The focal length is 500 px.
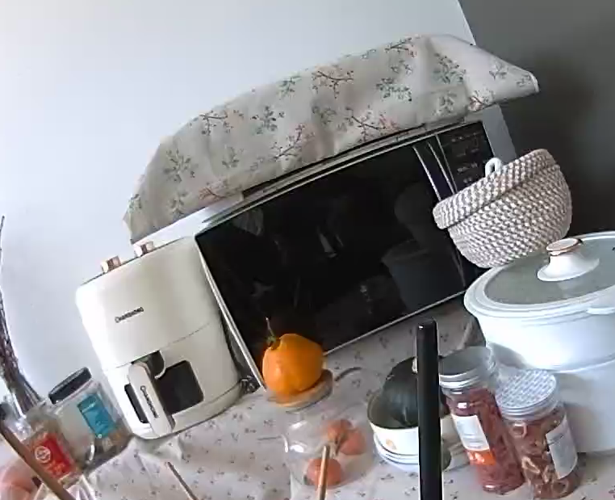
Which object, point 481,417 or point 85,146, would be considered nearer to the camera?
point 481,417

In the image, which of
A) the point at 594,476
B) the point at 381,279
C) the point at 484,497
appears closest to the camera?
the point at 594,476

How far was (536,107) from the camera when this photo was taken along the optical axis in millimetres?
839

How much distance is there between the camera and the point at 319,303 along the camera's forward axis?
0.720 metres

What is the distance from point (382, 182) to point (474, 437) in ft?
1.287

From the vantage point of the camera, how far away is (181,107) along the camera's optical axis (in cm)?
99.6

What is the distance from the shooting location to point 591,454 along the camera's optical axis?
16.44 inches

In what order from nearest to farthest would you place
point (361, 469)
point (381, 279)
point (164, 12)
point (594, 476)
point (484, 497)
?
1. point (594, 476)
2. point (484, 497)
3. point (361, 469)
4. point (381, 279)
5. point (164, 12)

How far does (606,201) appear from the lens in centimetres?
72.1

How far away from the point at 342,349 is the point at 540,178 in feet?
1.313

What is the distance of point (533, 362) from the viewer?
16.39 inches

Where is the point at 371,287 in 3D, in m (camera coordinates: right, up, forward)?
(0.094, -0.055, 0.726)

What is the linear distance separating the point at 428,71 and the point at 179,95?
0.546 meters

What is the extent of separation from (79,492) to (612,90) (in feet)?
3.549

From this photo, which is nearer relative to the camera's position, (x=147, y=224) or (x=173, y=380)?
(x=147, y=224)

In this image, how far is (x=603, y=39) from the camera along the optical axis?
1.931 feet

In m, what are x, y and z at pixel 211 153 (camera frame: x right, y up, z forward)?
(-0.134, 0.136, 0.667)

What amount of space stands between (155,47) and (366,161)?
1.965 feet

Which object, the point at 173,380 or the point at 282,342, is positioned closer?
the point at 282,342

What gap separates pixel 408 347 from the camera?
0.764 m

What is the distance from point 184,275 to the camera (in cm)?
80.5

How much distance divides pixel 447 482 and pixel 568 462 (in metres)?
0.156

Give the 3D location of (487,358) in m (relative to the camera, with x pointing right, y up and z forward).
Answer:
(0.166, -0.097, 0.428)
